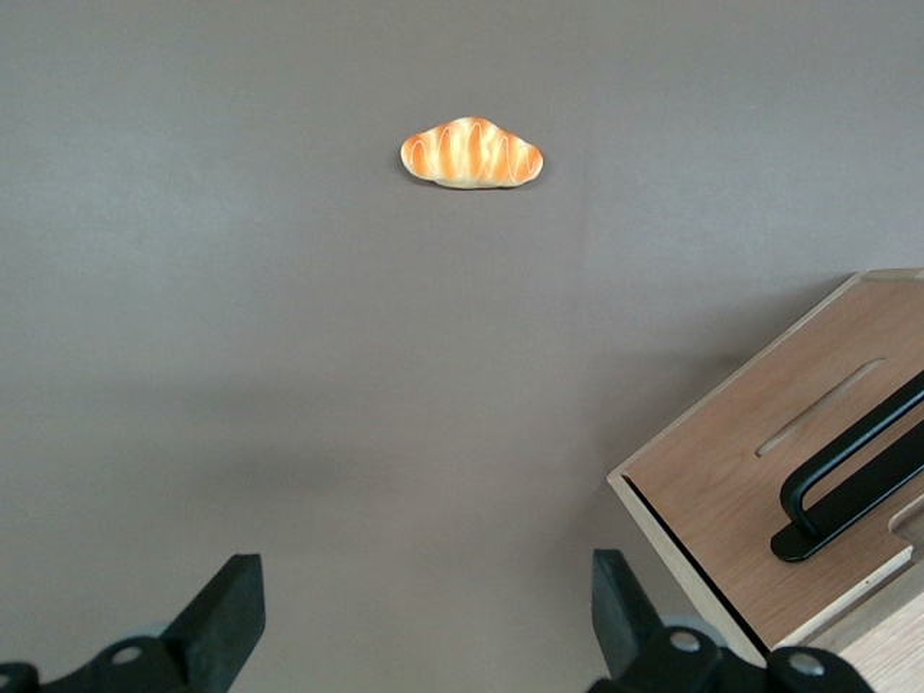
Under 13 centimeters from my fingertips to the handle? Write 1 for yes and 0 for no. Answer: 0
